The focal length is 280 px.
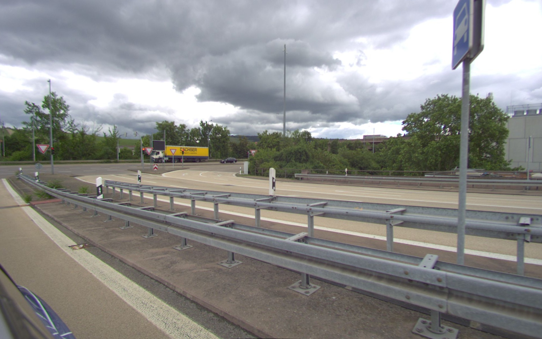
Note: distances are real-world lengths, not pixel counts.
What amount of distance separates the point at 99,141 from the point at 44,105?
22733 mm

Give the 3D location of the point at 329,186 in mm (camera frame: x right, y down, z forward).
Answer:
(4620, 1254, 20718)

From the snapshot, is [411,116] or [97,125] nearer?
[411,116]

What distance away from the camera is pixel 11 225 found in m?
7.50

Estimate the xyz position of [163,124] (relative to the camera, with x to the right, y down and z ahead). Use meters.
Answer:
(-25.88, -10.87, 70.79)

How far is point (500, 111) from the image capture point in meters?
45.2

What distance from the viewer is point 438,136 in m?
45.5

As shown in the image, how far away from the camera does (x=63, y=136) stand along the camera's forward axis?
5916 centimetres

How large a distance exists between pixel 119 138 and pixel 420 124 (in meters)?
62.9

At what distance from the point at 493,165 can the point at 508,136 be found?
6.62 metres

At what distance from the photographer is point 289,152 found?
34.3 metres

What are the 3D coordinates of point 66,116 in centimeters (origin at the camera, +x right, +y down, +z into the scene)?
(-4053, -1014, 5686)

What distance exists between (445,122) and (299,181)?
3182 cm

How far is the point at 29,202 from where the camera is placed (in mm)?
12830

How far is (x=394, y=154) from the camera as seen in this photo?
50.9 metres

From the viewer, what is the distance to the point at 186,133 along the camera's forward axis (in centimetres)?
7609

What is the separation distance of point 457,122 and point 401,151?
28.9 ft

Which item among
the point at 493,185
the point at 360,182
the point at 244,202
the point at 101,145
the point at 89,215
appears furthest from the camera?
the point at 101,145

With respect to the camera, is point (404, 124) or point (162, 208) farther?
point (404, 124)

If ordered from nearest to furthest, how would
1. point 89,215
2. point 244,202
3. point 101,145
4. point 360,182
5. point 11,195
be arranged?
point 244,202
point 89,215
point 11,195
point 360,182
point 101,145

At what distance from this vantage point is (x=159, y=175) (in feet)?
108

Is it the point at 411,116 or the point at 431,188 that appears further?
the point at 411,116

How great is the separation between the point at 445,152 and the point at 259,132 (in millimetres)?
30458
